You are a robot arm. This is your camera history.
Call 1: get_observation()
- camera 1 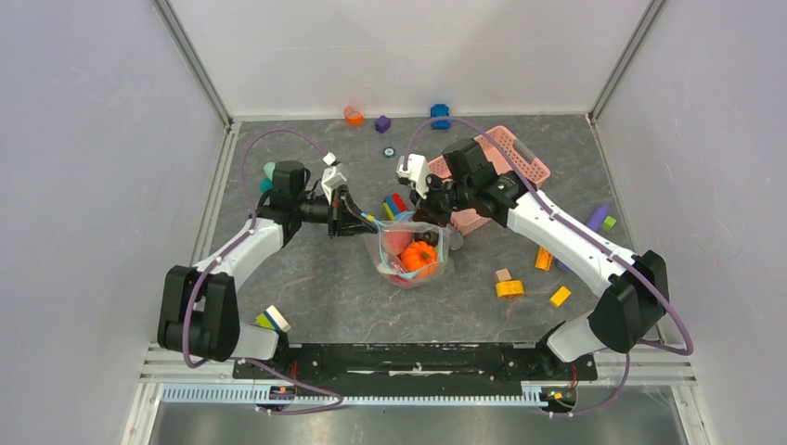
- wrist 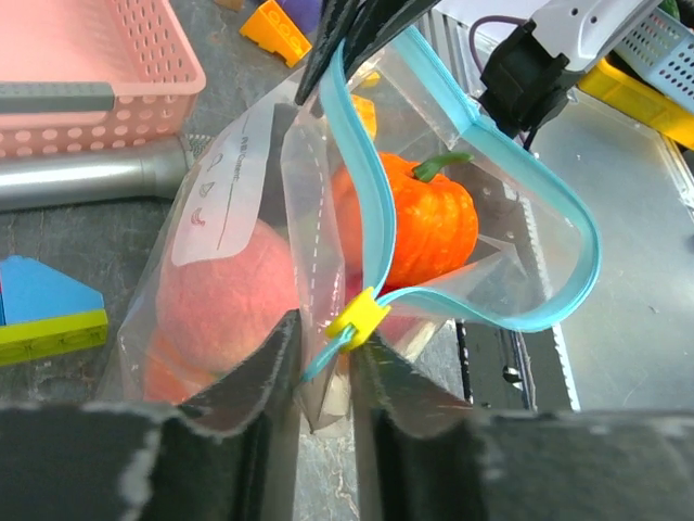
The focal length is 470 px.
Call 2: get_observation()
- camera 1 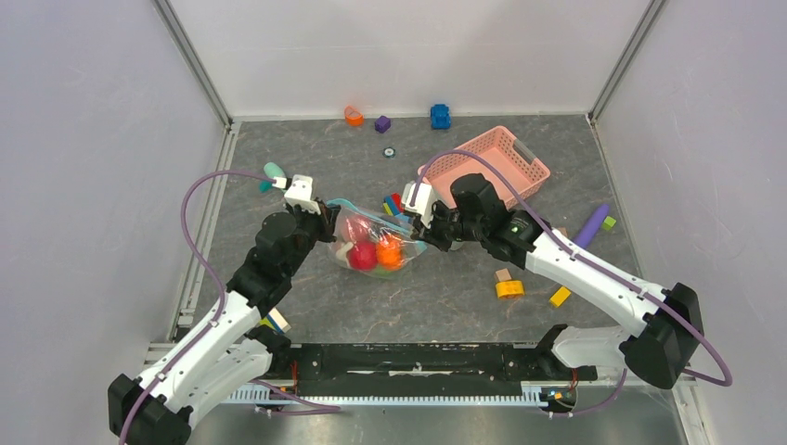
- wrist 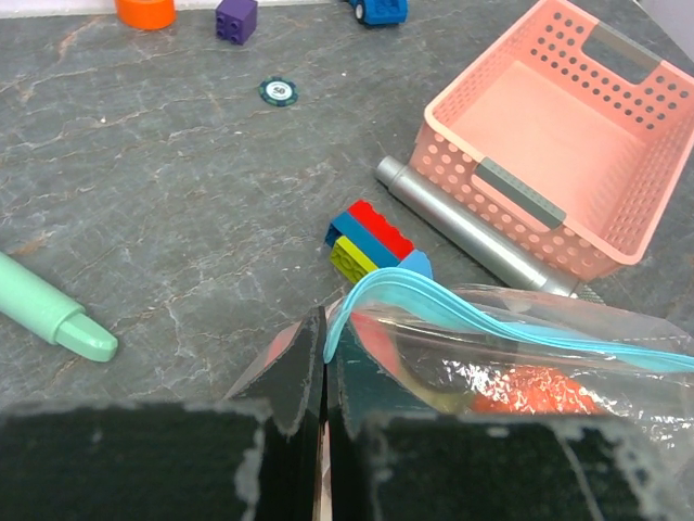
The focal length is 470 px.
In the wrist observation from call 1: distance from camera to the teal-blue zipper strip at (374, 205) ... 5.4in
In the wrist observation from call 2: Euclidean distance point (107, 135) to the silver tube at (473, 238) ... 13.4in
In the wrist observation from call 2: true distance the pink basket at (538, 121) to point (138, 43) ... 17.6in
